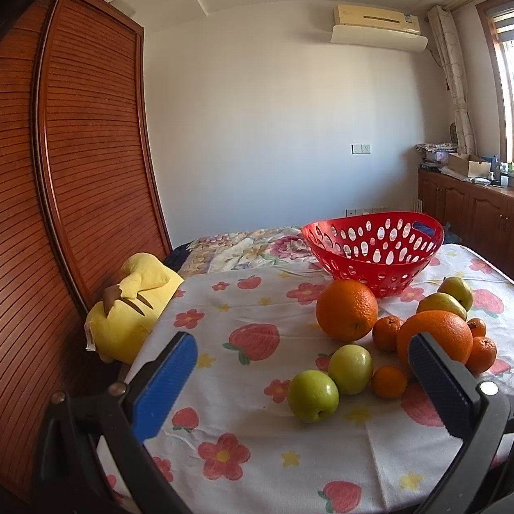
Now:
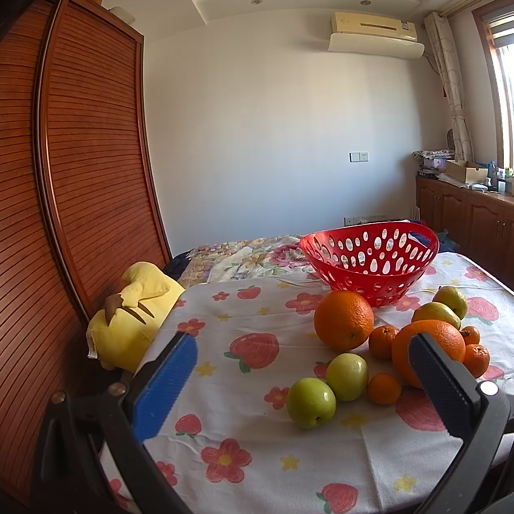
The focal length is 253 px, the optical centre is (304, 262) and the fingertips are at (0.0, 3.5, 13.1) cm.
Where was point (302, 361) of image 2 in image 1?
[304, 352]
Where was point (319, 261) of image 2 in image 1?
[321, 249]
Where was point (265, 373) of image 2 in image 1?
[265, 365]
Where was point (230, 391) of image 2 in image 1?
[229, 383]
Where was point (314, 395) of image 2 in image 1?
[317, 388]
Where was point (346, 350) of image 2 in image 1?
[349, 341]
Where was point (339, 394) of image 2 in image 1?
[342, 387]
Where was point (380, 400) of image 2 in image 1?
[385, 393]
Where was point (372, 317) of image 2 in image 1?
[376, 307]
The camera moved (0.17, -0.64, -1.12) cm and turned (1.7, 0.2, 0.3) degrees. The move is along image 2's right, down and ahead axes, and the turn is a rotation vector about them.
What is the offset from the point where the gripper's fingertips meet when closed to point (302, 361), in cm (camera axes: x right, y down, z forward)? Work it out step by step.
Same point in image 1: (304, 352)
Lens distortion: small
With the camera's turn undone = (304, 352) rotated by (-1.7, -0.2, -0.3) degrees = (304, 361)
Disparity in x = 304 - 302 = 2 px, too small to triangulate
Estimated depth ≈ 32.0 cm
Right of the camera ≈ -0.2 cm
Down from the camera ≈ 13.3 cm
Offset = (right, down, depth) - fingertips = (-0.2, 13.3, 32.0) - (0.0, 3.5, 13.1) = (-0.2, 9.8, 18.9) cm
Between the fingers? no
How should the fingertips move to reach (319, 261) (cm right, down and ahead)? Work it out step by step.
Same point in image 1: (321, 249)
Lens distortion: small
With the camera's turn undone = (321, 249) rotated by (-1.7, -0.2, -0.3) degrees = (320, 256)
Disparity in y = 256 - 261 = -5 px, too small to triangulate
Estimated depth ≈ 36.2 cm
Right of the camera = (x - centre x) * depth / focal length = (319 - 304) * 36.2 / 253 = 2.1 cm
Down from the camera = (y - centre y) * depth / focal length = (261 - 262) * 36.2 / 253 = -0.1 cm
Offset = (right, down, depth) - fingertips = (2.1, -0.1, 36.2) - (0.0, 3.5, 13.1) = (2.1, -3.6, 23.1) cm
Between the fingers? no
